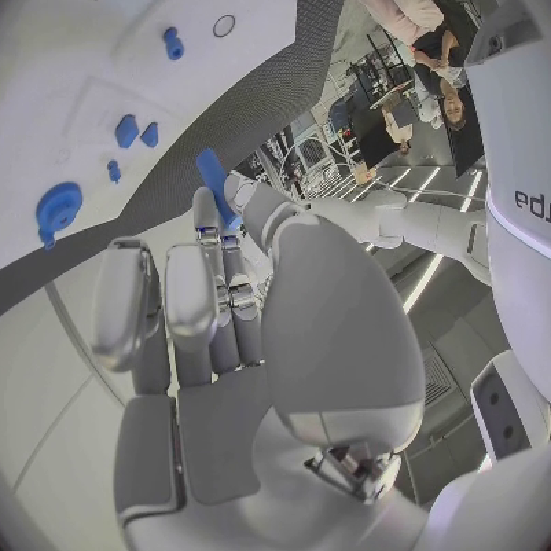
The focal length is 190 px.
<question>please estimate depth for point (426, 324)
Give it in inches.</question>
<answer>92.2 inches</answer>
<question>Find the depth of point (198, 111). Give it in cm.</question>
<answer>19.8 centimeters</answer>
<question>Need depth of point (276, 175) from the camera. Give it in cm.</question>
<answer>75.6 centimeters</answer>
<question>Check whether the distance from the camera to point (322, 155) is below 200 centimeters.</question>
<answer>no</answer>
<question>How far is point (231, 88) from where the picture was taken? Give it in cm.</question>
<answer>19.8 centimeters</answer>
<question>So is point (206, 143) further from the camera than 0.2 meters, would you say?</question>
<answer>yes</answer>
